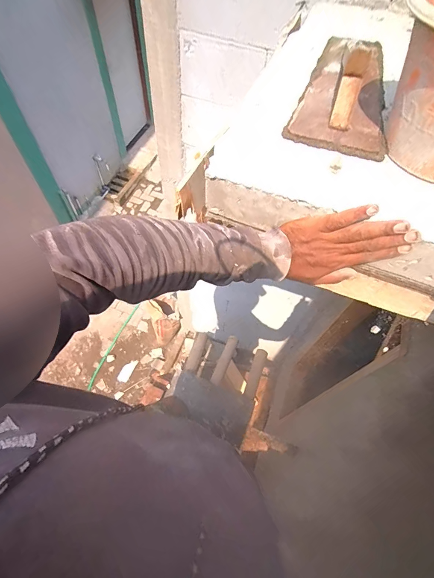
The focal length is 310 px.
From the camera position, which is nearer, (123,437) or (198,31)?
(123,437)

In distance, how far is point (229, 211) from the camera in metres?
0.50

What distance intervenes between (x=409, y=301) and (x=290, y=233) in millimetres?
240

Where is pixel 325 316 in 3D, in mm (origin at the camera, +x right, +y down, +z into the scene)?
(787, 203, 2229)

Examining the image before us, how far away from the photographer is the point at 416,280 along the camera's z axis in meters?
0.46

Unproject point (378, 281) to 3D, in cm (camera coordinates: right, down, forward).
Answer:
(26.4, -1.2, 50.4)

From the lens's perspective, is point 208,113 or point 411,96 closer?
point 411,96

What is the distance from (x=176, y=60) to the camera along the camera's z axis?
110.8 centimetres

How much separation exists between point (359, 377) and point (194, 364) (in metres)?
0.80

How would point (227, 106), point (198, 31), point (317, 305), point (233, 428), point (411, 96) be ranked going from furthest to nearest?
point (317, 305)
point (233, 428)
point (227, 106)
point (198, 31)
point (411, 96)

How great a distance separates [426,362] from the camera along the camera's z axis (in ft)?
2.34

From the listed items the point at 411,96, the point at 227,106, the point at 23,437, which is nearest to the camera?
the point at 23,437

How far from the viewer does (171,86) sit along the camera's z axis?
3.930 ft

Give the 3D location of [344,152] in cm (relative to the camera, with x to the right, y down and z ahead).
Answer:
(19.8, -21.2, 47.8)

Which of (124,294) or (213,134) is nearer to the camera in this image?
(124,294)

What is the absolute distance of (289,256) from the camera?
0.45 meters

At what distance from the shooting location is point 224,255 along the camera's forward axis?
411 millimetres

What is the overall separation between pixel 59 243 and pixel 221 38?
1.07 m

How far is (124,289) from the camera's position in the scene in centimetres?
34.8

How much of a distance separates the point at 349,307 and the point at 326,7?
1.22m

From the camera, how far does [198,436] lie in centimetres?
39.8

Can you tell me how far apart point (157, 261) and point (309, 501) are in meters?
1.05

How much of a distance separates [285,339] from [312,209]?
2.37 metres
